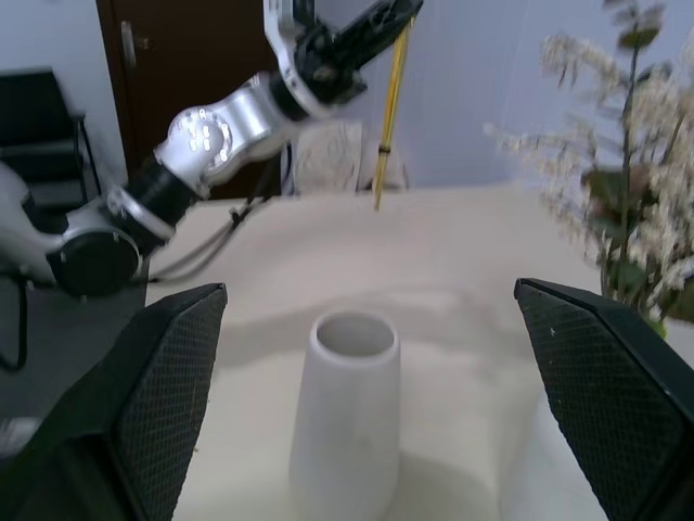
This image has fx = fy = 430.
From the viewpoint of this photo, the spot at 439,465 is 33 centimeters away.
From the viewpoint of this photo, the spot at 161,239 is 34 centimeters away.
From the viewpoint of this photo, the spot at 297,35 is 30 centimeters away.
